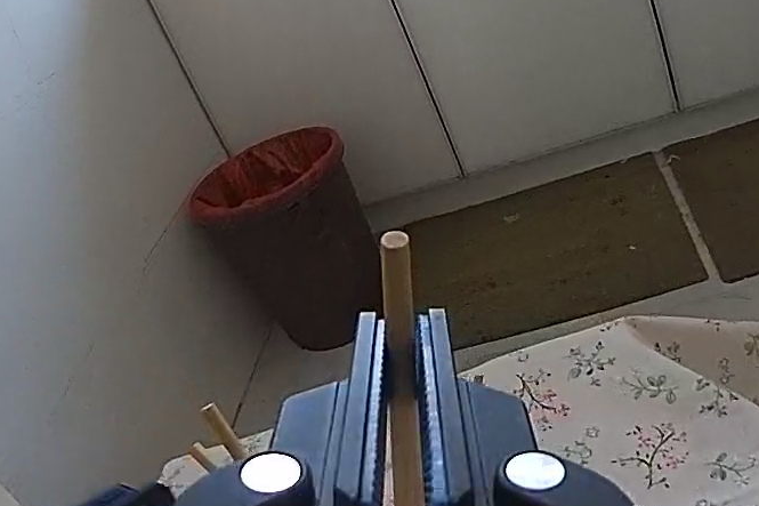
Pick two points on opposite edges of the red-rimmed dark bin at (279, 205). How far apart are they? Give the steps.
Real size ≈ 22.9 cm
Opposite edges: (246, 284), (355, 194)
Size in the image = √((355 - 246)² + (284 - 194)²) = 141 px
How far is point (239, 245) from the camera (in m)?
1.044
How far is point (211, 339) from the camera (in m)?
1.071
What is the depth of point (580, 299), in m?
1.007
